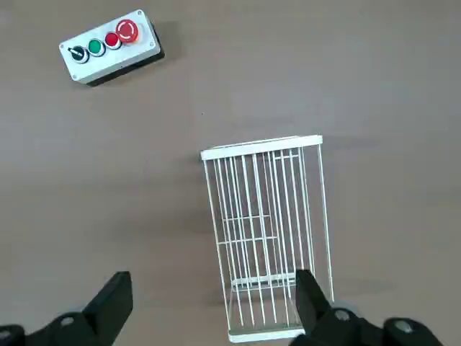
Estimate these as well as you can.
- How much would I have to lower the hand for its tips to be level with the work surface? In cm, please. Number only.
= 43.4
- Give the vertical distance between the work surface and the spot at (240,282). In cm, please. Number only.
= 0.0
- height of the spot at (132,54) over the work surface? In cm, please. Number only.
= 6.1
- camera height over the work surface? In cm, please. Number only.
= 58.0
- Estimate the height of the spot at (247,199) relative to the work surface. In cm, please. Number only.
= 1.5
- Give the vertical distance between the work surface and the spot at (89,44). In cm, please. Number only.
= 7.1
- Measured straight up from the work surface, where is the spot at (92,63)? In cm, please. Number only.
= 6.0
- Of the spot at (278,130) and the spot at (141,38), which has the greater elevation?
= spot at (141,38)
